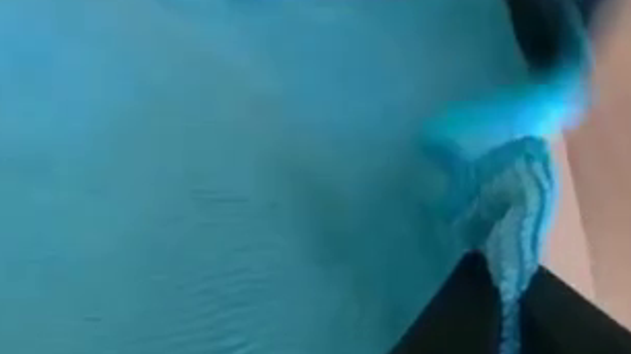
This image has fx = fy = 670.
Does the surface at 231,225 appear closer to the camera than the surface at 489,258 in this picture? Write 1 for yes and 0 for no.
0
At what distance from the camera does the surface at 52,202 appear? Answer in a sentence.
Seen from the camera, the surface at 52,202 lies at a depth of 209 mm.
How distant is the surface at 258,252 from the surface at 137,48? Answer in a sentence.
As the crow flies, the surface at 137,48 to the surface at 258,252 is 73 mm.
